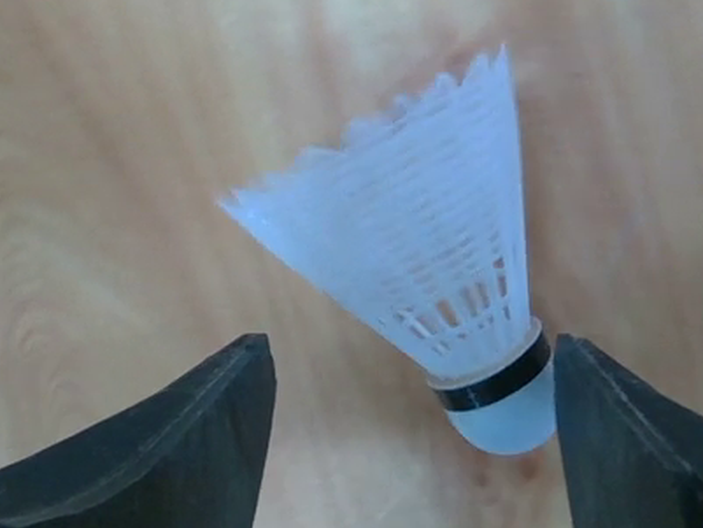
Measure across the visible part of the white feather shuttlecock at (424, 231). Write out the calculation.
Physical size ~ 8.7 cm
Opposite edges: (359, 119), (547, 440)
Size in the image = sqrt((547 - 359)**2 + (440 - 119)**2) = 372 px
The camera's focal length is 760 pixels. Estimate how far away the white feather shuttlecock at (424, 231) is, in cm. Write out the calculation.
Distance from the camera = focal length * physical size / size in the image = 760 * 8.7 / 372 = 17.8 cm
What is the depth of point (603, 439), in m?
0.11
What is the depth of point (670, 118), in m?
0.17
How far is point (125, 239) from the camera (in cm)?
19.3
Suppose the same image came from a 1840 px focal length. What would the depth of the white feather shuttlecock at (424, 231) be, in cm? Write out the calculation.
Distance from the camera = focal length * physical size / size in the image = 1840 * 8.7 / 372 = 43.0 cm
